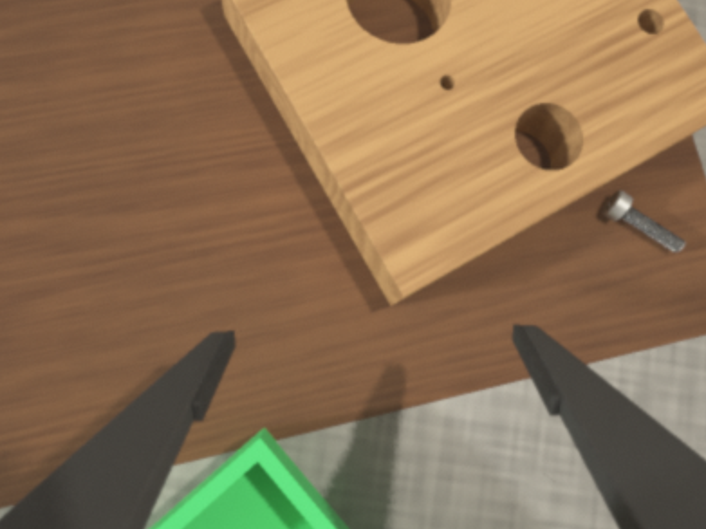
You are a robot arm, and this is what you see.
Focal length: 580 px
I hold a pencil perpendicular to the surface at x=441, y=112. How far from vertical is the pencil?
0 deg
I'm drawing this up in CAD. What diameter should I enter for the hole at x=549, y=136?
26 millimeters
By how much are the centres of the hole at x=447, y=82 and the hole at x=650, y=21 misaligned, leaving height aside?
85 millimeters
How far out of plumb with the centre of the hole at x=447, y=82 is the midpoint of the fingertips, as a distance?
97 millimeters
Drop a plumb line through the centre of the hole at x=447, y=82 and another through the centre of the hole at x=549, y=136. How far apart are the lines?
41 millimeters
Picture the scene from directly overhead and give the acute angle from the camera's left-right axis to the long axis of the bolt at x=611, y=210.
32 deg
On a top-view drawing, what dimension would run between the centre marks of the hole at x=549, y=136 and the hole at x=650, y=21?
64 millimeters
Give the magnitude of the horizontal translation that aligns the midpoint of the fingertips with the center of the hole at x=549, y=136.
101 millimeters
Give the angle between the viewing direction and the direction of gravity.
11 deg
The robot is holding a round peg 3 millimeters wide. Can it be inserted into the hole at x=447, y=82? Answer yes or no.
Yes
